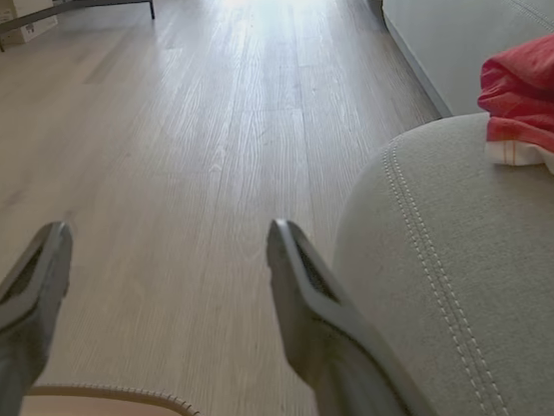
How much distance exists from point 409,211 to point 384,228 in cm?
2.4

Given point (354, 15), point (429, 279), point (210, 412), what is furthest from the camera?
point (354, 15)

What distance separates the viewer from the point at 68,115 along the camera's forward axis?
1.399 m

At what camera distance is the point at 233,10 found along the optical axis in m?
2.239

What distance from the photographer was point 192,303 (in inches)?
30.81

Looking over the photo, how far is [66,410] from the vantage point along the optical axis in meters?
0.457

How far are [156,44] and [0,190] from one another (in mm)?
1049

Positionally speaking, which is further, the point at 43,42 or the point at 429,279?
the point at 43,42

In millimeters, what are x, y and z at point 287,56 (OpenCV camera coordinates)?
(37, -502, 1664)

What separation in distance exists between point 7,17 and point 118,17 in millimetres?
548

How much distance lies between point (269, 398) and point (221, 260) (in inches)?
10.37

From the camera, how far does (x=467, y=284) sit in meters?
0.332

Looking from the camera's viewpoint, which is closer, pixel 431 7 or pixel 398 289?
pixel 398 289

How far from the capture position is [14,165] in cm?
116.5

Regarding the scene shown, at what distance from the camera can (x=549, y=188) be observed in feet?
1.199

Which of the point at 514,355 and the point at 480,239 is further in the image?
the point at 480,239

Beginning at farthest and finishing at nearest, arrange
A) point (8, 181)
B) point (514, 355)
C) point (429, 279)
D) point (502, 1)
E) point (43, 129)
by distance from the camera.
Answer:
point (43, 129) → point (8, 181) → point (502, 1) → point (429, 279) → point (514, 355)

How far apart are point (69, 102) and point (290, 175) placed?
840mm

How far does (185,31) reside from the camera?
2033mm

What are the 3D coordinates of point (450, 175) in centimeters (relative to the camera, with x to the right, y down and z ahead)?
(12.8, -2.6, 41.5)

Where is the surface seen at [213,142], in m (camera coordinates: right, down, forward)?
(-0.155, -0.158, 1.205)

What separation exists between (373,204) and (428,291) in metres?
0.122

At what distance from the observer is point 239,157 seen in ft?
3.744
